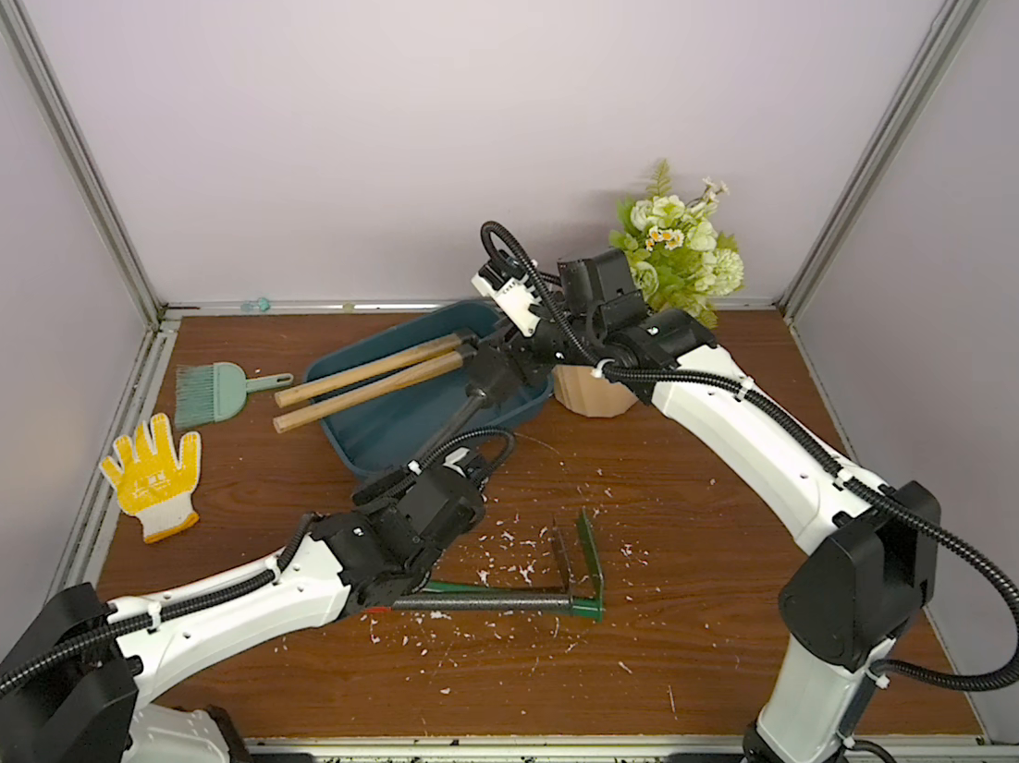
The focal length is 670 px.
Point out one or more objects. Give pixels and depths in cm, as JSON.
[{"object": "yellow white work glove", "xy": [156, 486], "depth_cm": 100.1}]
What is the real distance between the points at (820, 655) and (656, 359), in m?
0.256
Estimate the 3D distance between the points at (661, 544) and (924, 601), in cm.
44.1
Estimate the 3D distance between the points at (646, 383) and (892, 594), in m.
0.236
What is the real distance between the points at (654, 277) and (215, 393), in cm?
71.1
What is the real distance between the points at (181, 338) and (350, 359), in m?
0.360
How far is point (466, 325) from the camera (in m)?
1.154
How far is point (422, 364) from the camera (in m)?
1.086
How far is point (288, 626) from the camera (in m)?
0.532
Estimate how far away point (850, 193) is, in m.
1.052
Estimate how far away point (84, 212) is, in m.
1.065
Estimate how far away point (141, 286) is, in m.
1.209
